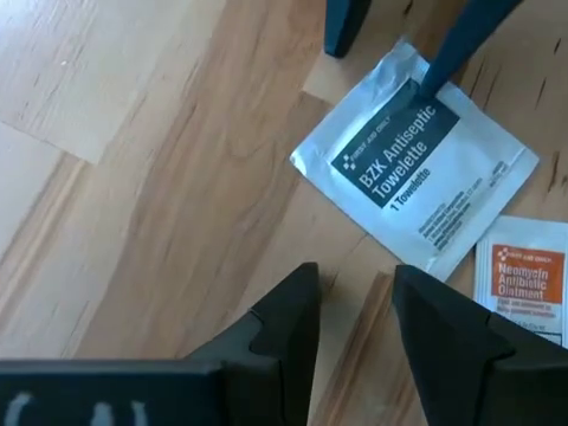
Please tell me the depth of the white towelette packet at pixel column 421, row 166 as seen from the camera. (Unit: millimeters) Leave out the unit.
110

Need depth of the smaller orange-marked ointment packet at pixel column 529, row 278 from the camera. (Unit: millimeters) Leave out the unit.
107

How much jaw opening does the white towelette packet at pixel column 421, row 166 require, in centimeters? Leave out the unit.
5.6

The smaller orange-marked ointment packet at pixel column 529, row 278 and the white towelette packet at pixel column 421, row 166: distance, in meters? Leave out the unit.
0.043

